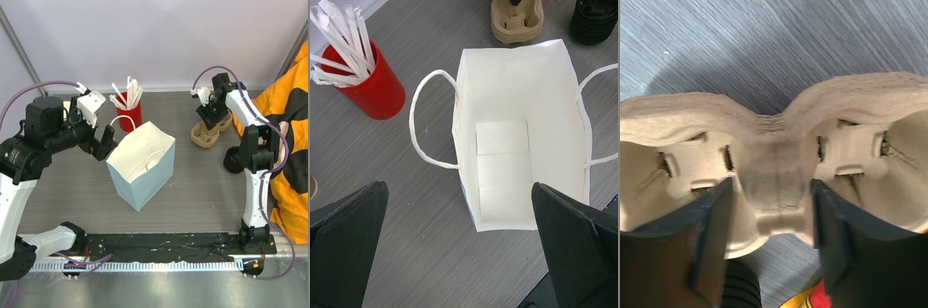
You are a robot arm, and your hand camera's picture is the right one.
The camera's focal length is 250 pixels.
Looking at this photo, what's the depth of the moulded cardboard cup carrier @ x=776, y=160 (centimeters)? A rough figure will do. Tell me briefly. 13 centimetres or so.
